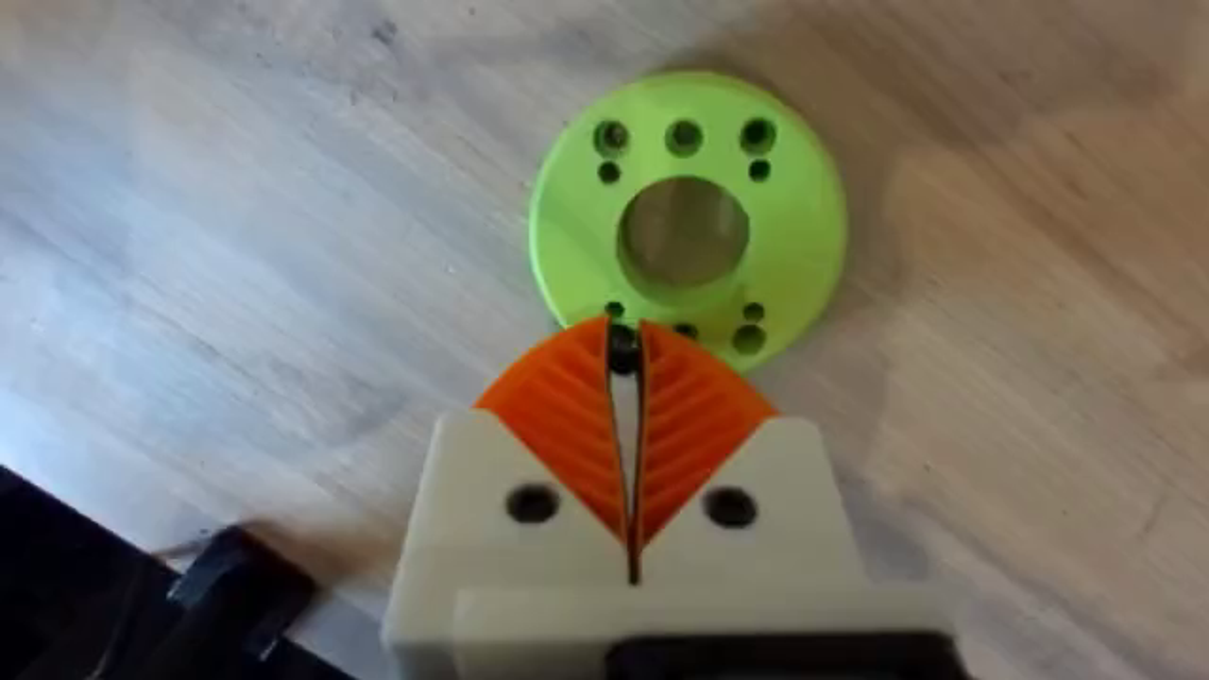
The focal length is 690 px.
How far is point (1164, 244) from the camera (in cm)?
20.4
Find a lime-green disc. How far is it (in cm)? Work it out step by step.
Position in the image: (694, 129)
Opposite edges: (540, 173), (844, 252)
Size in the image = √((844 − 540)² + (252 − 173)²) = 314 px
True size ≈ 8.9 cm
Depth = focal length × true size ÷ size in the image = 690 × 8.9 ÷ 314 = 19.6 cm
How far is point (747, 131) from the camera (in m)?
0.189
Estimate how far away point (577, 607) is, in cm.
10.9
